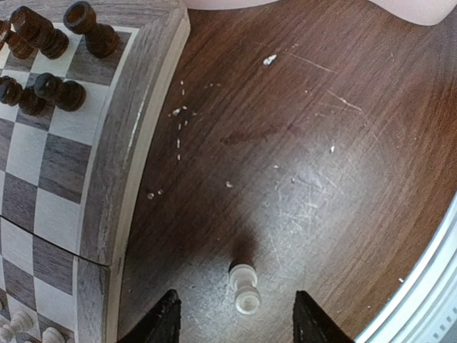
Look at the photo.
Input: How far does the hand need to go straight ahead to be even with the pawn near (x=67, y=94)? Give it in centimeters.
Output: 3.2
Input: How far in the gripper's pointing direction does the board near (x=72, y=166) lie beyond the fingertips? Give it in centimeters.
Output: 3.0
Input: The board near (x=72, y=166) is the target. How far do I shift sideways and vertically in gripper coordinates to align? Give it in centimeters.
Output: left by 8.2; up by 5.1
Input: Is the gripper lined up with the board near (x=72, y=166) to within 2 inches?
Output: no
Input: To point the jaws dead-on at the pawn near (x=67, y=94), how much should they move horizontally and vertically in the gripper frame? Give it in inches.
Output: left by 3.1; up by 3.4
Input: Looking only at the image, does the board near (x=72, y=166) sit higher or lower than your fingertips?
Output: higher
